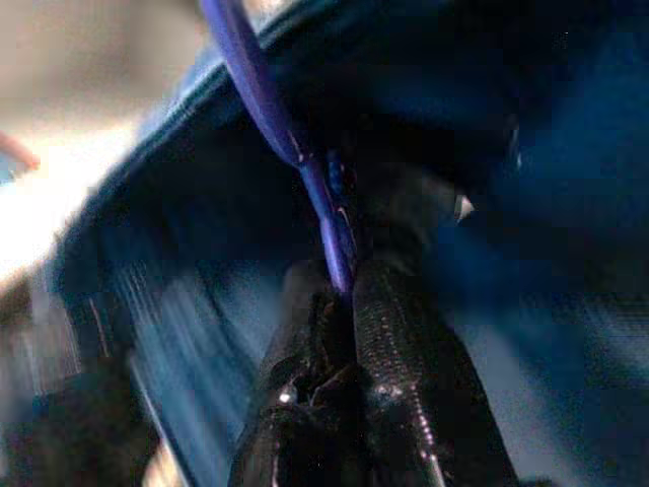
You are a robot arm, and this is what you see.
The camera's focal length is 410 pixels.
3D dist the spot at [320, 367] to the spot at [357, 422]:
1.1 cm
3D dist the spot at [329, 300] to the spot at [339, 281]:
0.6 cm
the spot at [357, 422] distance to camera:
6.3 cm
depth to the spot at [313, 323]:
6.7 cm
